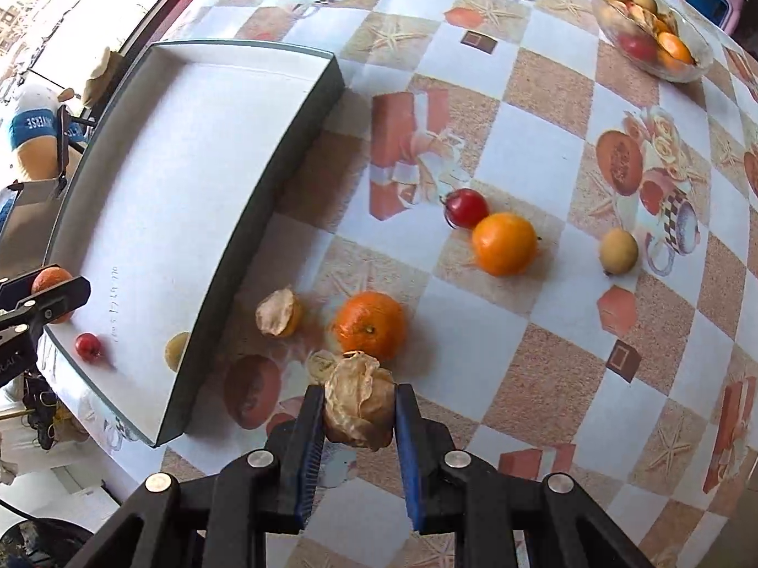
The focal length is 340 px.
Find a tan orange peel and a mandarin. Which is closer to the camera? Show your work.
Tan orange peel: at (361, 405), depth ~ 10.6 cm
Mandarin: at (369, 323), depth ~ 16.7 cm
Depths: 10.6 < 16.7
Closer: tan orange peel
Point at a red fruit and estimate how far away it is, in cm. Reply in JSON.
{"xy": [467, 208], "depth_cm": 17.0}
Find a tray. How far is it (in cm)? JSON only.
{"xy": [256, 190], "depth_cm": 17.8}
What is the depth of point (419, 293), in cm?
19.1
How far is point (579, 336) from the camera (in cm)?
17.1
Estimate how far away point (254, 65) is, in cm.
21.1
